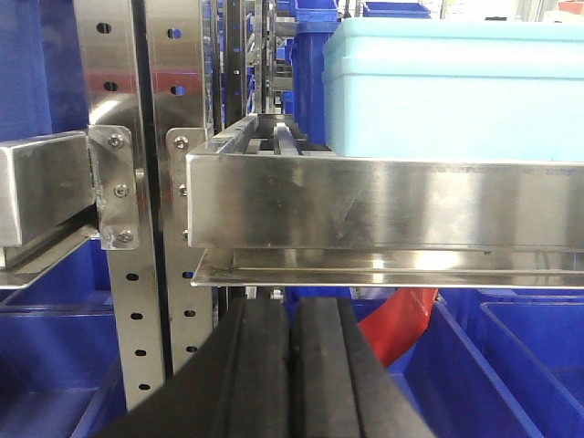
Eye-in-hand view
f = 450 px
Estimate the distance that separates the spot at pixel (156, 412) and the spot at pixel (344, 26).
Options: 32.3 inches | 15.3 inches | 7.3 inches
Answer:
15.3 inches
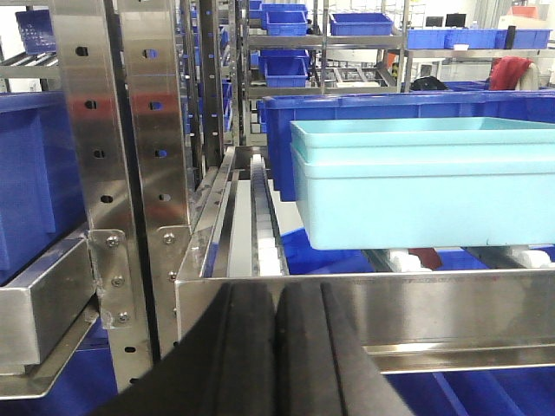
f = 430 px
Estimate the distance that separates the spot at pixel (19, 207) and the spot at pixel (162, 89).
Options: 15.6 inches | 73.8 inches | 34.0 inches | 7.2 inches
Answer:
7.2 inches
